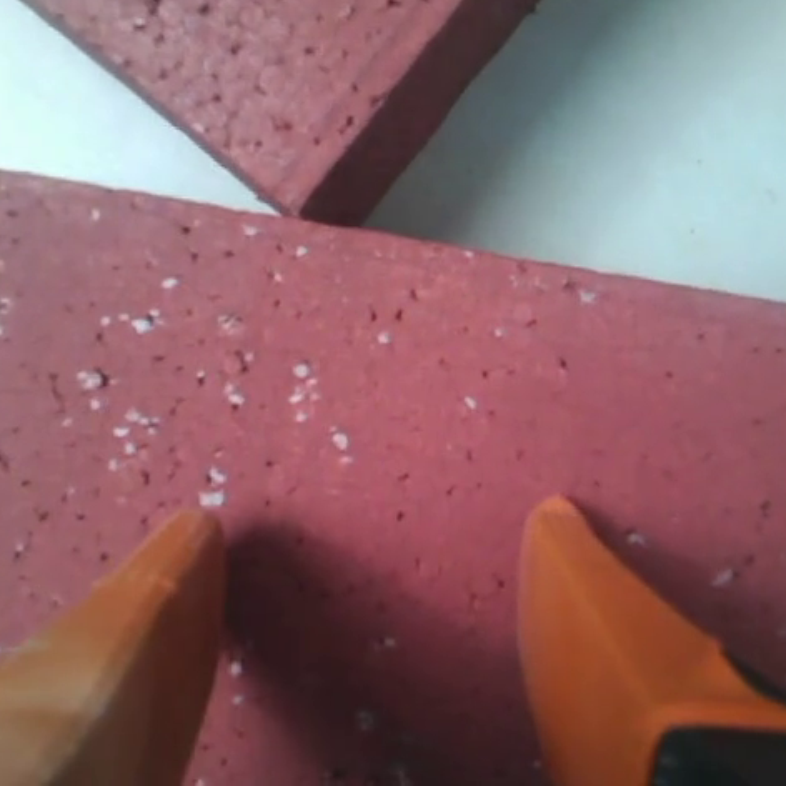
[request] How far is the brick at pixel column 87, row 360 from the end effector fingertips? Measure in mm.
[reply] Roughly 55 millimeters.
